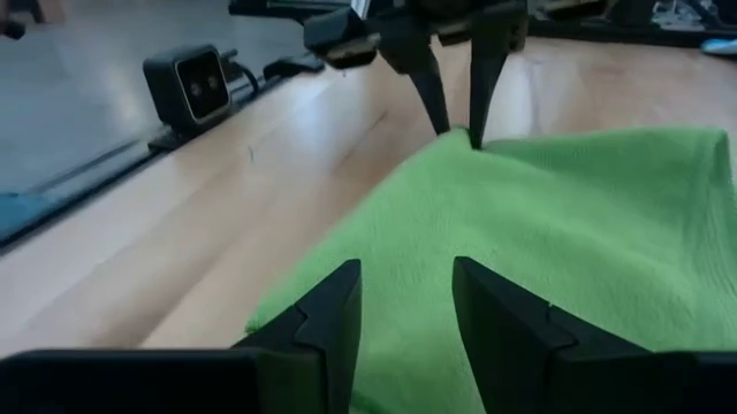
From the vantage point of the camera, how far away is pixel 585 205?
0.615 feet

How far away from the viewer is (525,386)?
0.217ft

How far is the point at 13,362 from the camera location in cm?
3.5

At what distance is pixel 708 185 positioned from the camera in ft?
0.57

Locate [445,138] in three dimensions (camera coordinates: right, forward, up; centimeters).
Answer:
(4.6, 22.8, 4.3)

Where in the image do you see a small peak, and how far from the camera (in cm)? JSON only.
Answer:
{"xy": [461, 140], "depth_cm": 22.7}

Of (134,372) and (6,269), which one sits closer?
(134,372)

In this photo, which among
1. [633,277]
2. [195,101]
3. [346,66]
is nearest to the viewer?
[633,277]

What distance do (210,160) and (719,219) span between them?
271 mm

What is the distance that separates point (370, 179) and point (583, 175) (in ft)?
0.39

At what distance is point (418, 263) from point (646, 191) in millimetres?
125

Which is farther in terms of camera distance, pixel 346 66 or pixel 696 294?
pixel 346 66

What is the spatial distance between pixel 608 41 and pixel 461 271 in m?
0.57

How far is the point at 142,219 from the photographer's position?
0.19m

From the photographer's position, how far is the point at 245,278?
0.16m

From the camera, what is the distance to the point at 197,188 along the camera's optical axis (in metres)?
0.21

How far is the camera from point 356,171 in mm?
226

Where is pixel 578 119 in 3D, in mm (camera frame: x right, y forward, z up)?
(166, 294, 71)
